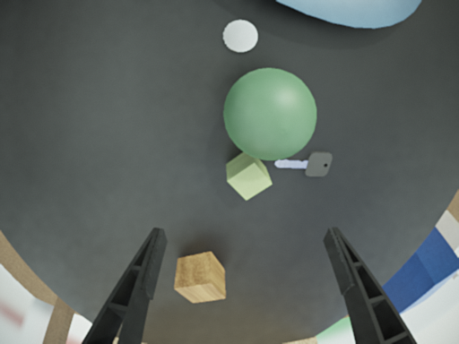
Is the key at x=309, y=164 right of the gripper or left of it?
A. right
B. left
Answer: A
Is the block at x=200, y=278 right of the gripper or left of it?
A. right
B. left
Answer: B
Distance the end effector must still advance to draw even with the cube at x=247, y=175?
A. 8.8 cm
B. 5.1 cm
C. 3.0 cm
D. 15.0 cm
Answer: B
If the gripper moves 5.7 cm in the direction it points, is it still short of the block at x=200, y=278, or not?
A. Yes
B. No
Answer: B
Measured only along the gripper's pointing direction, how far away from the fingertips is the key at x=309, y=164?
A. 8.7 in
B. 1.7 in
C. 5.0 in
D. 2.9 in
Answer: D
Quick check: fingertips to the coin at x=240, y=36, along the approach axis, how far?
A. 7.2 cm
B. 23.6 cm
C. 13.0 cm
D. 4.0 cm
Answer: A
